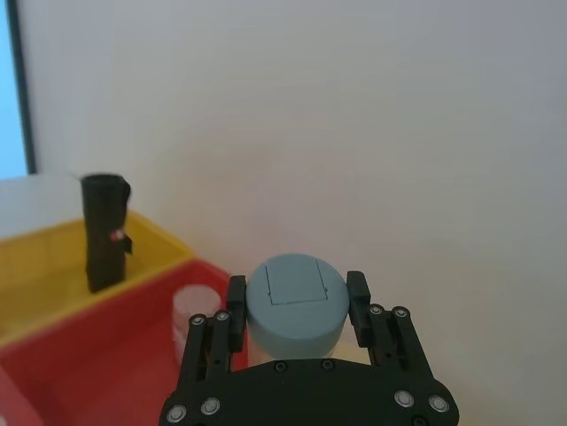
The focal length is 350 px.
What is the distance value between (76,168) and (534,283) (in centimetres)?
79.9

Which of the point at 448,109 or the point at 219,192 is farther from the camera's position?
the point at 219,192

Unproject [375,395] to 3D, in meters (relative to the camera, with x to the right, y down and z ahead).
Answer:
(0.027, 0.055, 0.104)

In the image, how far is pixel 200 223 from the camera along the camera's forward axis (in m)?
0.535

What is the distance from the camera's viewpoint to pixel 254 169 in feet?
1.476

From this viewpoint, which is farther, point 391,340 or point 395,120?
point 395,120

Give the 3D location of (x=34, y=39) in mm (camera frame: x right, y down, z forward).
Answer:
(-505, -349, 694)

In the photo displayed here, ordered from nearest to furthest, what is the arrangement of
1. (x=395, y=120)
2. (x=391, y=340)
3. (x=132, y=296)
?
1. (x=391, y=340)
2. (x=395, y=120)
3. (x=132, y=296)

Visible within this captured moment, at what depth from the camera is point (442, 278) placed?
351 millimetres

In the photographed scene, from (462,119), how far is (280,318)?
0.250 meters

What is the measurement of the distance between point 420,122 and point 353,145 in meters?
0.070

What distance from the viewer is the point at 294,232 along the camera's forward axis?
43.9cm

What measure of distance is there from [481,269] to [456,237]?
0.037 meters

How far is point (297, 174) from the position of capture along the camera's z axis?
0.416 meters

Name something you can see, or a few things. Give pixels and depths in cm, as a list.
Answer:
- blue-lidded jar [292,307]: 15.7 cm
- garbage bag [104,231]: 41.3 cm

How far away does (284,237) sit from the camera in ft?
1.478

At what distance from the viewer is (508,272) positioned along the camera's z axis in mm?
314

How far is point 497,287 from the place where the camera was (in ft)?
1.060
